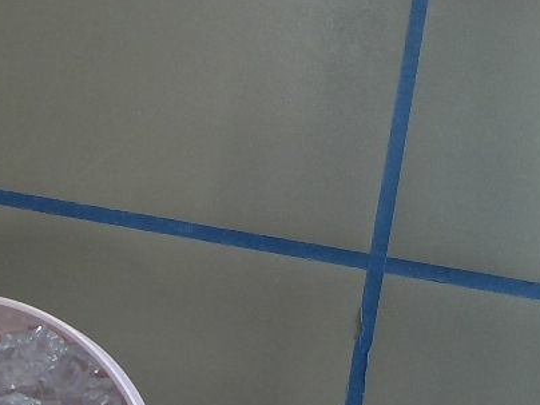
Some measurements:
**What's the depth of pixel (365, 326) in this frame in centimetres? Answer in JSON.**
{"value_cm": 37.1}

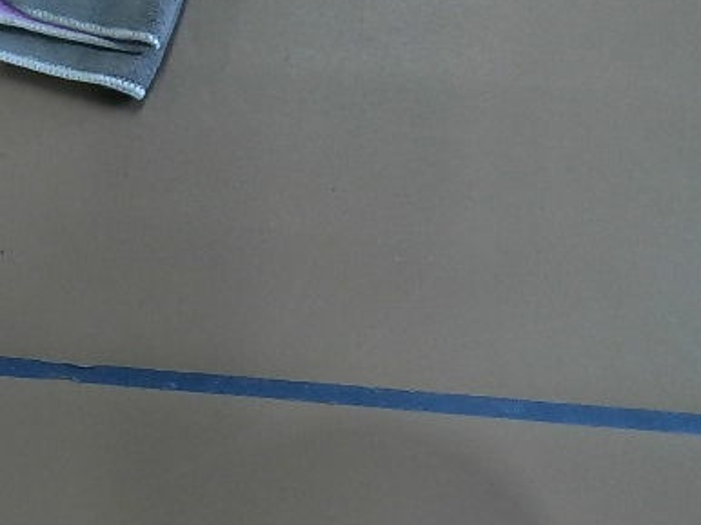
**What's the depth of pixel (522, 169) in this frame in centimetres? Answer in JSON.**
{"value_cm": 42.9}

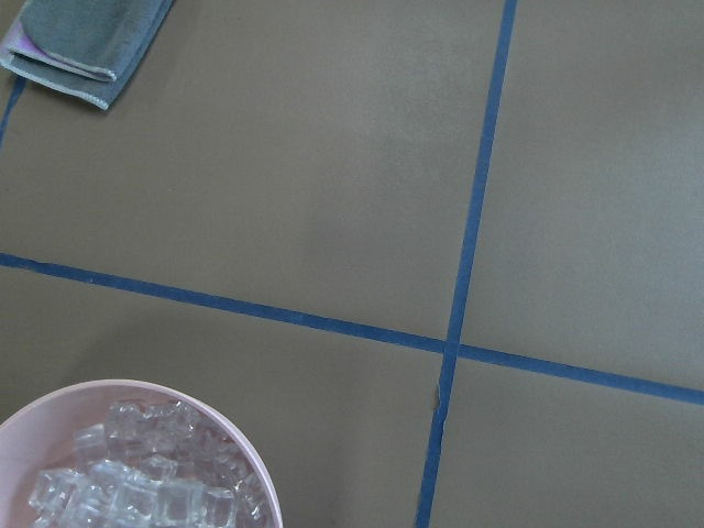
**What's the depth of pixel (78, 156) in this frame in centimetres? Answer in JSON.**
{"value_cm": 42.7}

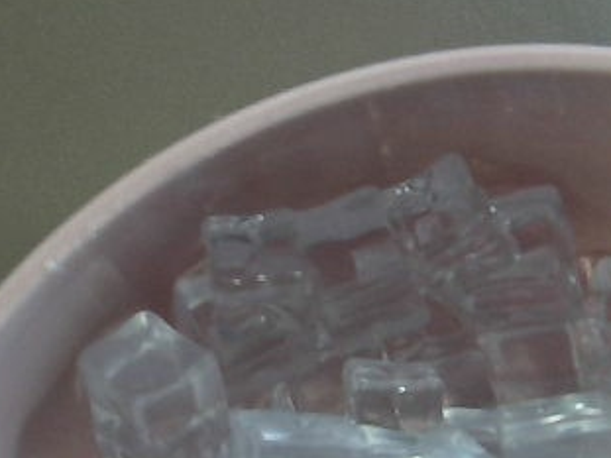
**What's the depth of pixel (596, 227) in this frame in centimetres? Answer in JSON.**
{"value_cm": 18.9}

